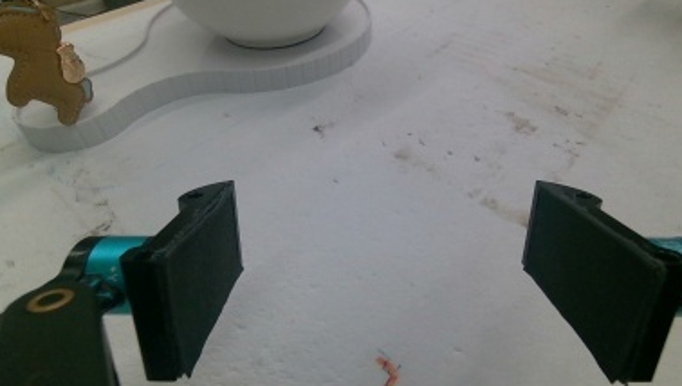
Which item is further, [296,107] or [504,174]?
[296,107]

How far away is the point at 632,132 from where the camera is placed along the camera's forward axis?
221 millimetres

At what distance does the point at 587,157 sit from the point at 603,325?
15.8cm

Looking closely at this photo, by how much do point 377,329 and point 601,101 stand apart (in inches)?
8.38

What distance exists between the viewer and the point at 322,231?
0.175m

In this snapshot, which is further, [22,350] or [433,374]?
[433,374]

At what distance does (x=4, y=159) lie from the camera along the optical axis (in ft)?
0.708

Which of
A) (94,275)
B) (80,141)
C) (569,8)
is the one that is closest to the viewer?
(94,275)

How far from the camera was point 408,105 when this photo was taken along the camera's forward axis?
245mm

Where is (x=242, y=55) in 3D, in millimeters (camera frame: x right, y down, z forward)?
(-66, -93, 267)

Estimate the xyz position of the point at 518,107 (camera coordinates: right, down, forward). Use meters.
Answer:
(0.111, -0.053, 0.242)

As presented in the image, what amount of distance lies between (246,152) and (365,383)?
0.136m

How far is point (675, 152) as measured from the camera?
0.209m

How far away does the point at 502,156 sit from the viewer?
209 mm

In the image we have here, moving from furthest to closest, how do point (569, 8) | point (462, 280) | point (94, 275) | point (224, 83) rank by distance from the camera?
1. point (569, 8)
2. point (224, 83)
3. point (462, 280)
4. point (94, 275)

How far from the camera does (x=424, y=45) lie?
30.5 centimetres

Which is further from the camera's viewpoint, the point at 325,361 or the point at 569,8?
the point at 569,8

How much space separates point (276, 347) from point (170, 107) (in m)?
0.176

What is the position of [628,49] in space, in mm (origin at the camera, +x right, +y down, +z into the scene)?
(220, -110, 294)

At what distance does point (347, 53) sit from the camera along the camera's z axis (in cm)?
27.6

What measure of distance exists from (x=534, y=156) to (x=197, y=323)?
0.626ft

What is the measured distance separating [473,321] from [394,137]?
113 mm

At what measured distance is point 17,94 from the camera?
185 millimetres
